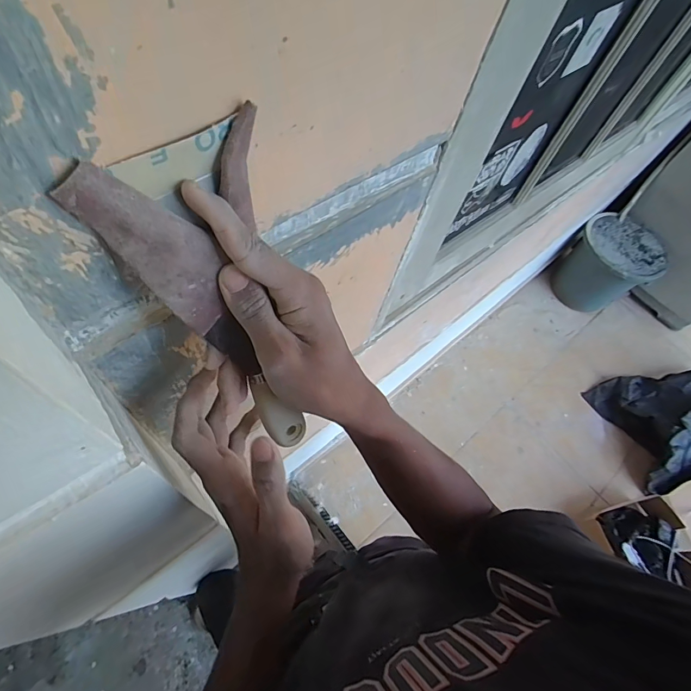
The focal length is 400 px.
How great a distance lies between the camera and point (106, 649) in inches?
44.45

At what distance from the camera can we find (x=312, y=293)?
0.753 feet

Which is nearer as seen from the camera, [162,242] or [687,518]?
[162,242]

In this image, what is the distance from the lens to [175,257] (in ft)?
0.629

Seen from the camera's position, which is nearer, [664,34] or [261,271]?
[261,271]

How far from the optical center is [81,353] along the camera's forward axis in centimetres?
23.0

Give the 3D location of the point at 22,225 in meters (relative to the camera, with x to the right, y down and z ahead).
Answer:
(-0.124, -0.046, 0.152)

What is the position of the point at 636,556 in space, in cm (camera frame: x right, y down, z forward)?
(87.3, 63.5, 121.3)

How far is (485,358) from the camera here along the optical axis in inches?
60.10

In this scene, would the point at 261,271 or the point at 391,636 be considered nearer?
the point at 261,271

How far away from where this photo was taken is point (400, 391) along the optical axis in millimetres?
1384

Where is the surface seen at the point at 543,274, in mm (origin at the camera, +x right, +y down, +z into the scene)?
(849, -305, 1753)

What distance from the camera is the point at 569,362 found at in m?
1.594

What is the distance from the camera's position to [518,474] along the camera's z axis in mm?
1366

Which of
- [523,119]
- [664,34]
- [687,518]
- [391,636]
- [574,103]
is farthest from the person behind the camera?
[687,518]

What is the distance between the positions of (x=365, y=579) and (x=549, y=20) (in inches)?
22.69

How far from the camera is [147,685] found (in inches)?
44.04

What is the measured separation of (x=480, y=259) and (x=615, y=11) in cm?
39.0

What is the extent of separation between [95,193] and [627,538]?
1547 millimetres

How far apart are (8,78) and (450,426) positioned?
4.593ft

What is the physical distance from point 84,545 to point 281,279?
0.307 m

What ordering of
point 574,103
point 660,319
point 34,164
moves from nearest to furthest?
point 34,164 < point 574,103 < point 660,319

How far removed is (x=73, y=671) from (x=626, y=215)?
2.392 metres
